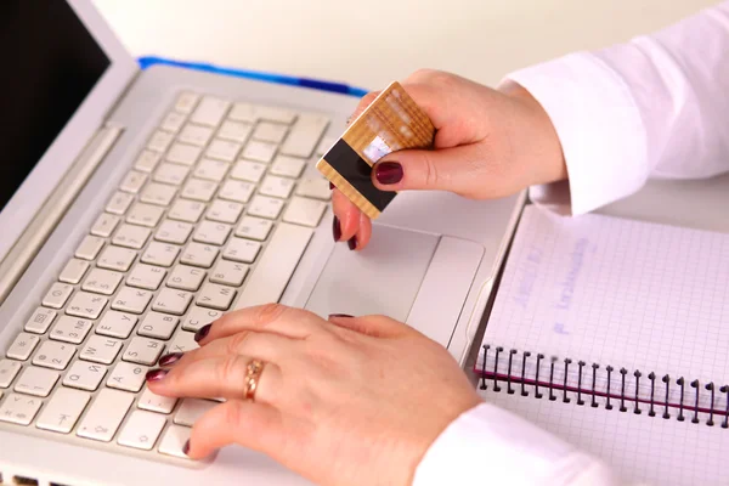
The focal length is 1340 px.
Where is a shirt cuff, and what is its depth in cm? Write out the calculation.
Location: (588, 131)
Edge pixels: (568, 56), (608, 203)
Apparent size = √((608 − 568)² + (203 − 56)²) = 152 px
Physical size ≈ 7.6 cm
Depth = focal length × physical size ÷ apparent size = 1340 × 7.6 ÷ 152 = 67.0 cm
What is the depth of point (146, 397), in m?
0.587
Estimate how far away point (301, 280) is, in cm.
64.5
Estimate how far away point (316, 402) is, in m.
0.557
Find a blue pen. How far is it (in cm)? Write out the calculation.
Location: (259, 75)
Edge pixels: (140, 58), (366, 92)
Apparent size = √((366 − 140)² + (92 − 58)²) = 229 px
Physical size ≈ 13.4 cm
Depth = focal length × physical size ÷ apparent size = 1340 × 13.4 ÷ 229 = 78.4 cm
